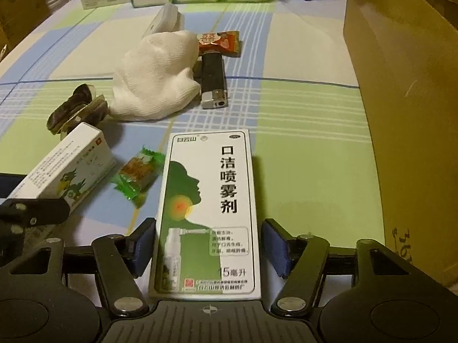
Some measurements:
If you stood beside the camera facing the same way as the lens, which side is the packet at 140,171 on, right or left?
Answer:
Left
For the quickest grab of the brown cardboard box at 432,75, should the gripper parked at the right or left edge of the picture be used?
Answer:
Right
